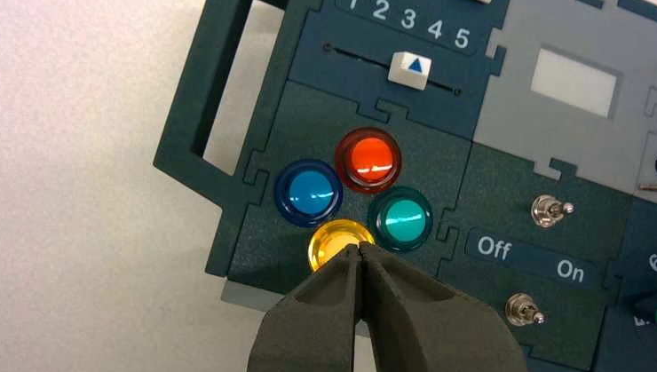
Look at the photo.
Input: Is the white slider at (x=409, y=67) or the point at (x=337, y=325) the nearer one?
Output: The point at (x=337, y=325) is nearer the lens.
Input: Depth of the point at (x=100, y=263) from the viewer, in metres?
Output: I'd estimate 0.250 m.
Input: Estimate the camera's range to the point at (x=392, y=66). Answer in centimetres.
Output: Estimated at 18.6 cm.
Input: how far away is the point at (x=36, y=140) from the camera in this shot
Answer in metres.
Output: About 0.251 m from the camera.
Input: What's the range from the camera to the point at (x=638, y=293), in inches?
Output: 8.2 in, roughly.
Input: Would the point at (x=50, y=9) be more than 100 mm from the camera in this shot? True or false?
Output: true
